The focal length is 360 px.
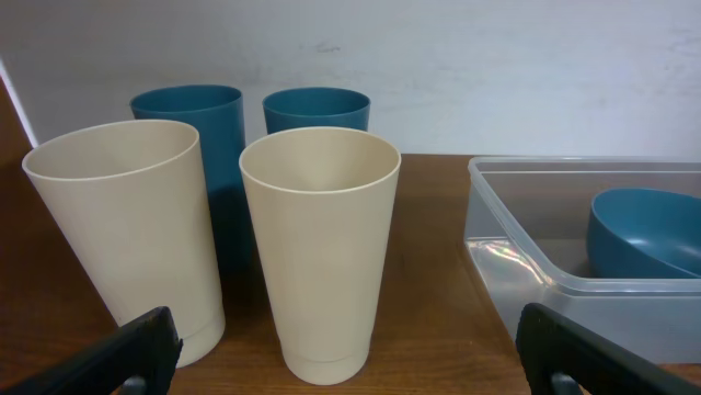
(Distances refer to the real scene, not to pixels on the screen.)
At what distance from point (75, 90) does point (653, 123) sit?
985 millimetres

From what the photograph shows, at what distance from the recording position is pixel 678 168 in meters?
0.373

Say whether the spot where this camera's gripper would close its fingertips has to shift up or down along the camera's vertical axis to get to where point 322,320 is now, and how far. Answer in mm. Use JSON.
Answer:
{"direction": "down", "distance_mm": 41}

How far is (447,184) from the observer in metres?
0.534

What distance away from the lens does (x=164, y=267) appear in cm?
21.9

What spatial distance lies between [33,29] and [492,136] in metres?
0.753

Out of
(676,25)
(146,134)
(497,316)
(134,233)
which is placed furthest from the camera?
(676,25)

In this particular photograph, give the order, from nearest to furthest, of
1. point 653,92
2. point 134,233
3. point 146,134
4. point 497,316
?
point 134,233, point 146,134, point 497,316, point 653,92

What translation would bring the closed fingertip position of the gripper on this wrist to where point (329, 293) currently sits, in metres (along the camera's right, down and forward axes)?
(-0.012, 0.021, 0.109)

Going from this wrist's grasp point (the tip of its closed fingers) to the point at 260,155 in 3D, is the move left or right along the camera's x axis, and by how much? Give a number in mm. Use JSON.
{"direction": "left", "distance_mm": 54}

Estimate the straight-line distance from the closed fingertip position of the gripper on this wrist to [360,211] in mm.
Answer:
87

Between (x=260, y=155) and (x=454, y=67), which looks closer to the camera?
(x=260, y=155)

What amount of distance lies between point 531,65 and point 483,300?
416mm

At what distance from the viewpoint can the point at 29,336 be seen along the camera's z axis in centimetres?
29.3

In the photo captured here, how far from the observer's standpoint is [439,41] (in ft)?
1.788

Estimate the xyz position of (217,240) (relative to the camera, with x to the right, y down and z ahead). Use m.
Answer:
(-0.129, 0.041, 0.341)

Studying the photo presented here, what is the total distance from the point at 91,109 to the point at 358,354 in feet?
2.047

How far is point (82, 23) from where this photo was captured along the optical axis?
53.3 centimetres

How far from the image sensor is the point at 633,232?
0.388 m

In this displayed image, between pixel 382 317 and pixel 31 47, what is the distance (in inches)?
26.46

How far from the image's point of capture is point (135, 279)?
0.708 ft

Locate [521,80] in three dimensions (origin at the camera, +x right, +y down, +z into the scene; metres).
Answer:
(0.276, -0.191, 0.574)

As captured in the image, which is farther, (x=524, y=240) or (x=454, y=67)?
(x=454, y=67)

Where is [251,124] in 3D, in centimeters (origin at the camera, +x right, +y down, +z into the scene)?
(-17.3, -12.7, 61.3)

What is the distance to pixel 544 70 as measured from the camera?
22.28 inches

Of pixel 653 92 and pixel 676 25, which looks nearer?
pixel 676 25

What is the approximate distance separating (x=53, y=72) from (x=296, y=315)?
63.4 cm
